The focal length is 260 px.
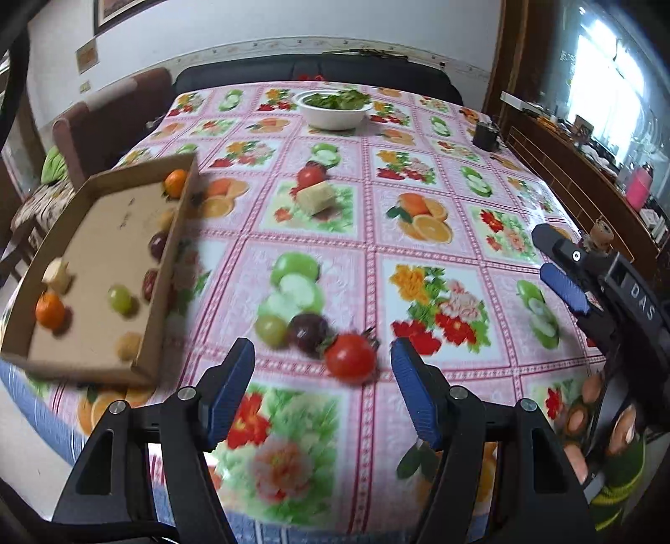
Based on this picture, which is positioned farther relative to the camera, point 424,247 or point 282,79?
point 282,79

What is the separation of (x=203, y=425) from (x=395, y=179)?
0.342m

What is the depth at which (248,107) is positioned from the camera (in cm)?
47.5

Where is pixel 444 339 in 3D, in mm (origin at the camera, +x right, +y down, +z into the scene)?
(93, 49, 177)

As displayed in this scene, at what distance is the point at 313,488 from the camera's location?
108 mm

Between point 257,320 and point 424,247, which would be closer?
point 257,320

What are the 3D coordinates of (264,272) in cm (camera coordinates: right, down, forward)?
(-5.0, -0.2, 21.7)

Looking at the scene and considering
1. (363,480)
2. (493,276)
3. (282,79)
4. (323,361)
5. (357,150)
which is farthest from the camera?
(282,79)

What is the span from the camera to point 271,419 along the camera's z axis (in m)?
0.138

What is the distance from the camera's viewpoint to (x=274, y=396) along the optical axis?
0.488ft

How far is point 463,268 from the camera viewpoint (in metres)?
0.228

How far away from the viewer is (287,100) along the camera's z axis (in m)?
0.483

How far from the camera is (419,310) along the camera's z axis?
0.195 m

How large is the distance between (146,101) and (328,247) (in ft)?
5.813

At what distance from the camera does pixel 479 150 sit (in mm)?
440

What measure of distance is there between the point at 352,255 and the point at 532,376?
7.76 inches

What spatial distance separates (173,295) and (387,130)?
0.467m

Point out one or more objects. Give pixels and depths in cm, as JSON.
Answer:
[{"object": "red tomato", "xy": [351, 358], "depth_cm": 14.3}, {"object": "green grape", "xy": [271, 329], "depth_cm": 16.3}, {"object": "dark plum", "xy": [308, 332], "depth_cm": 15.8}, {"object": "cardboard tray", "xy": [101, 247], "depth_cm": 21.6}, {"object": "desk", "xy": [419, 234], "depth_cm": 25.6}]
